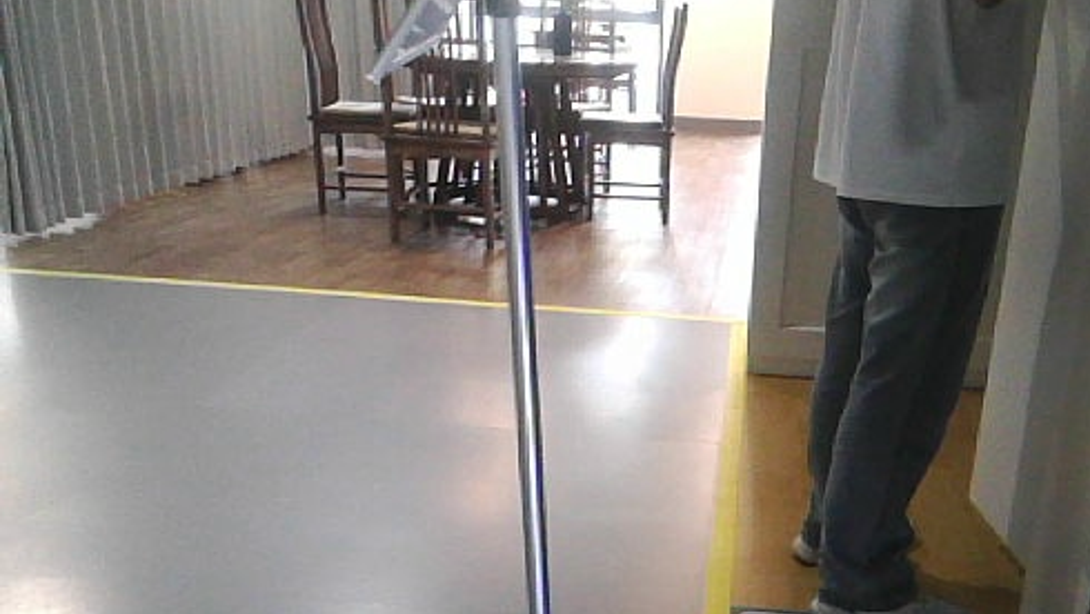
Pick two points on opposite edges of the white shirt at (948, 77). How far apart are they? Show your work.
Actual size: about 30.3 cm
Opposite edges: (831, 63), (1019, 86)
Size in the image = sqrt((1019 - 831)^2 + (86 - 63)^2) = 189 px
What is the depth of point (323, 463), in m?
2.534
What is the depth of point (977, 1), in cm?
148.8
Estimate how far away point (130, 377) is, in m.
3.073
